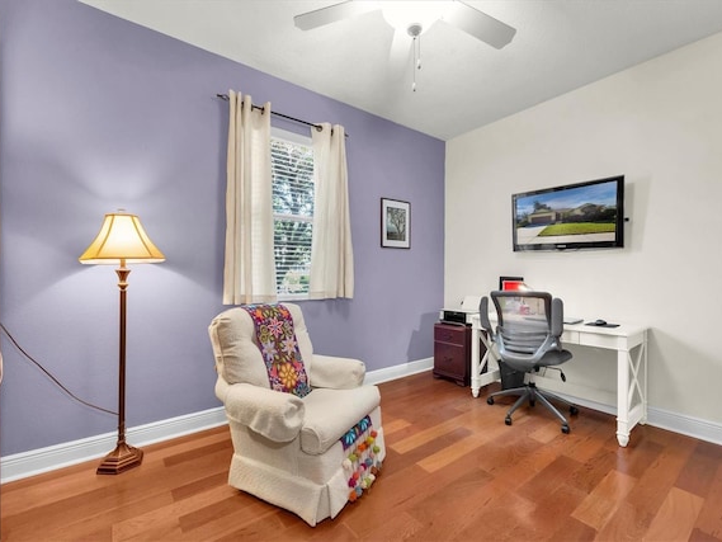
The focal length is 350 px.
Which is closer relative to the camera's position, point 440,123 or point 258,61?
point 258,61

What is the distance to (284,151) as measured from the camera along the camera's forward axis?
2.98 m

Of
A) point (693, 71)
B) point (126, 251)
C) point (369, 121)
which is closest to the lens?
point (126, 251)

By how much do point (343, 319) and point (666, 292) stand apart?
2.53 meters

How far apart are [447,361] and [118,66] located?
349 cm

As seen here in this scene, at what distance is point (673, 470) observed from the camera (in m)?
1.93

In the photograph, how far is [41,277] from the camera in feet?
6.71

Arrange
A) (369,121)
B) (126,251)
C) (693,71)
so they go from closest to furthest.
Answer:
(126,251), (693,71), (369,121)

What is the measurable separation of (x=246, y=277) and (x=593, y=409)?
2965mm

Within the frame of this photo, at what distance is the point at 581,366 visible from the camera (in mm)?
2906

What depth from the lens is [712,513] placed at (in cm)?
158

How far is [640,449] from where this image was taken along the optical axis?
2.16m

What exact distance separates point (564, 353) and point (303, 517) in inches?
80.2

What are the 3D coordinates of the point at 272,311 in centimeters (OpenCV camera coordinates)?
(-53, 25, 216)

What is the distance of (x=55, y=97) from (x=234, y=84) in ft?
3.55

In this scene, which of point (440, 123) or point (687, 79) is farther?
point (440, 123)

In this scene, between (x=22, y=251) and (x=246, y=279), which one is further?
(x=246, y=279)

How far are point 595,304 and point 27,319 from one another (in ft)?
12.7

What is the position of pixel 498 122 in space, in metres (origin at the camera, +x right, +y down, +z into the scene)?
(1.42, -1.52, 3.57)

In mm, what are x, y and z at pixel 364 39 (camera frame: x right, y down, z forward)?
(31, -1552, 2368)

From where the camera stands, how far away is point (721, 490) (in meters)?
1.74

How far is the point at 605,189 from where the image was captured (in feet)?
8.85

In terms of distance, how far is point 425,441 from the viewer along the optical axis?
2.32 metres
